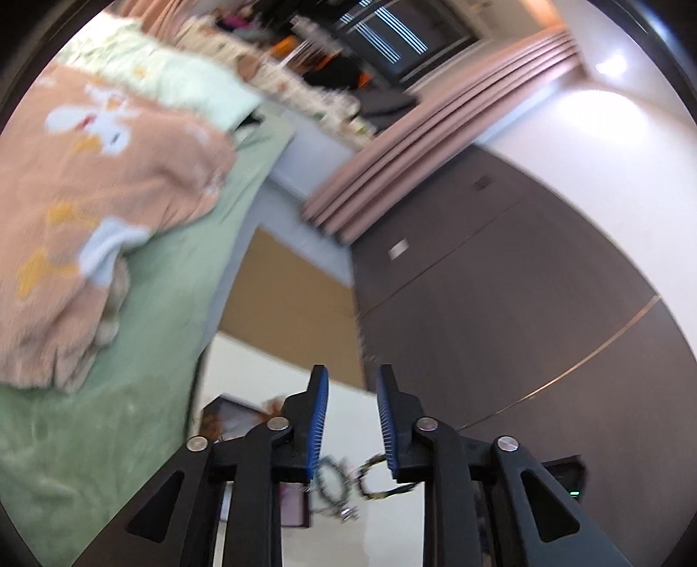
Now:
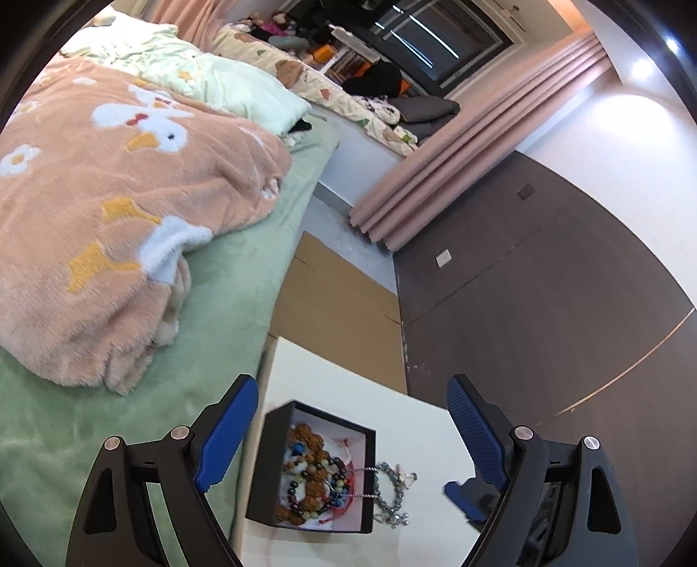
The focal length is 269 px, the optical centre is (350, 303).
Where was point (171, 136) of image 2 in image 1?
[114, 138]
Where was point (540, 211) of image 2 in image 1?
[496, 201]
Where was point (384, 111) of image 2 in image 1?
[341, 105]
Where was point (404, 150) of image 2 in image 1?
[359, 143]
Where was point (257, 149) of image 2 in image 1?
[199, 146]
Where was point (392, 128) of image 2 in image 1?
[349, 120]
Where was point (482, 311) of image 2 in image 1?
[436, 301]
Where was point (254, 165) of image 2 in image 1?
[196, 163]
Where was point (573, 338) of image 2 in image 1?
[531, 325]
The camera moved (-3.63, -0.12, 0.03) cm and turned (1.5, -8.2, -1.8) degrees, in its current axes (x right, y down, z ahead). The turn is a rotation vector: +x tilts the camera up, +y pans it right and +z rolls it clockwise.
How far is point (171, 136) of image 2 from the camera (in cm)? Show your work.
In image 1: (114, 138)
Lens distortion: too large to triangulate
Depth by eye ≈ 23.9 cm
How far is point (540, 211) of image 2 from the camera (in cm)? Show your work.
In image 1: (496, 201)
Lens distortion: too large to triangulate
Depth by eye ≈ 97.7 cm
